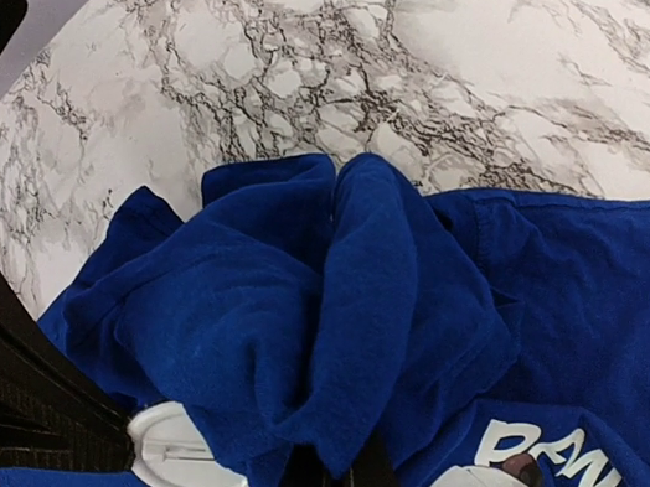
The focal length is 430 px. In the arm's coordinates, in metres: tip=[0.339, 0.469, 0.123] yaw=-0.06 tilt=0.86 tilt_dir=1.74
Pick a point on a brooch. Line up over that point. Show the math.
Brooch: pixel (179, 456)
Going straight down, the gripper lands at: (384, 385)
Error right in the image ≈ -0.041 m
Error up in the image ≈ -0.014 m
Image right, in the arm's axes = (cos(yaw), sin(yaw)) = (cos(-0.06), sin(-0.06)) = (0.998, -0.060)
Image up, in the arm's axes = (-sin(yaw), cos(yaw)) = (0.060, 0.998)
Move = error right · image right + error up · image up = -0.041 · (0.998, -0.060) + (-0.014) · (0.060, 0.998) = (-0.042, -0.012) m
New position = tip + move = (0.339, 0.469) + (-0.042, -0.012) = (0.297, 0.457) m
Distance to move = √((-0.042)² + (-0.012)²) = 0.044 m
Lined up to begin with (within 0.02 m)? 0.044 ≥ 0.02, so no
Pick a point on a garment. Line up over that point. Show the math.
Garment: pixel (359, 276)
Going straight down, the gripper lands at: (384, 385)
Error right in the image ≈ 0.007 m (as if seen from straight overhead; perspective puts the point's pixel left of the landing spot)
Error up in the image ≈ 0.035 m
Image right, in the arm's axes = (cos(yaw), sin(yaw)) = (cos(-0.06), sin(-0.06)) = (0.998, -0.060)
Image up, in the arm's axes = (-sin(yaw), cos(yaw)) = (0.060, 0.998)
Move = error right · image right + error up · image up = 0.007 · (0.998, -0.060) + 0.035 · (0.060, 0.998) = (0.009, 0.035) m
New position = tip + move = (0.339, 0.469) + (0.009, 0.035) = (0.348, 0.504) m
Distance to move = √(0.009² + 0.035²) = 0.036 m
Lined up to begin with (within 0.02 m)? 0.036 ≥ 0.02, so no
